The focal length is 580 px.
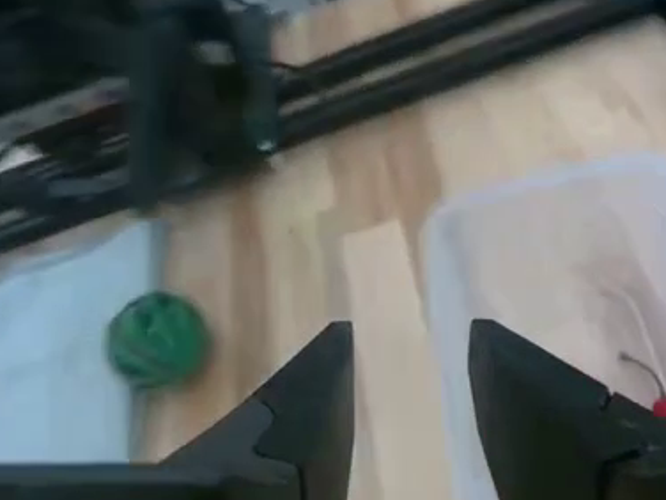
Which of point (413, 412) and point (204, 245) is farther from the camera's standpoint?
point (204, 245)

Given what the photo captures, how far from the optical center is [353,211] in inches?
16.07

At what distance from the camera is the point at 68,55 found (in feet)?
0.794

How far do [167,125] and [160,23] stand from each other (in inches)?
1.53

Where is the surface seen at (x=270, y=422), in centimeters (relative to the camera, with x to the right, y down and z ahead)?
(-0.7, 2.0, 6.7)

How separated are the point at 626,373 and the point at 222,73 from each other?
246 millimetres

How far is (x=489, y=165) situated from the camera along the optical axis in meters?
0.387

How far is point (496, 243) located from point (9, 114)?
268 millimetres

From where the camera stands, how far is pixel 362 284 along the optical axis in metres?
0.373

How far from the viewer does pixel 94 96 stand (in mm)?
253

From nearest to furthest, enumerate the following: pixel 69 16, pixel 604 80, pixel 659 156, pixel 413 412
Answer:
pixel 69 16, pixel 413 412, pixel 659 156, pixel 604 80

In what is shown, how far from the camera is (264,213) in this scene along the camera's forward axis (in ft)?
1.438

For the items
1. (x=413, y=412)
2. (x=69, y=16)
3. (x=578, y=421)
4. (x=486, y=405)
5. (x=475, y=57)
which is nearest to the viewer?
(x=578, y=421)

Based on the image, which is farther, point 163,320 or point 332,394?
point 163,320

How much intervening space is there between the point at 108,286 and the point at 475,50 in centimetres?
32.9

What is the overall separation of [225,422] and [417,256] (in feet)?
1.016

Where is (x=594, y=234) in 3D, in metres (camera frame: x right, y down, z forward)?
(0.155, -0.009, 0.333)

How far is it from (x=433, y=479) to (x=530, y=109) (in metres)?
0.257

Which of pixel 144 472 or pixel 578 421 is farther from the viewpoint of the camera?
pixel 578 421

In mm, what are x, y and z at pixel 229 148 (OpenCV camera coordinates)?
(-80, -80, 453)

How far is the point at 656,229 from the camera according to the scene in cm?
32.0

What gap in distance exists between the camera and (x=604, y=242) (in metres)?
0.328

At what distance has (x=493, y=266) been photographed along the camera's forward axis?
34.7 cm
